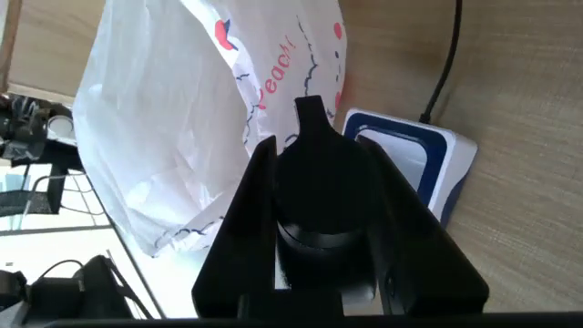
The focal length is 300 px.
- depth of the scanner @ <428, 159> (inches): 8.0
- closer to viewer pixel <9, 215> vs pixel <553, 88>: pixel <553, 88>
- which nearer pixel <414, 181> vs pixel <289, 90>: pixel <414, 181>
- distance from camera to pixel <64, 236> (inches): 93.8
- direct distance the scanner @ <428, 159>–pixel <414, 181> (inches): 0.7
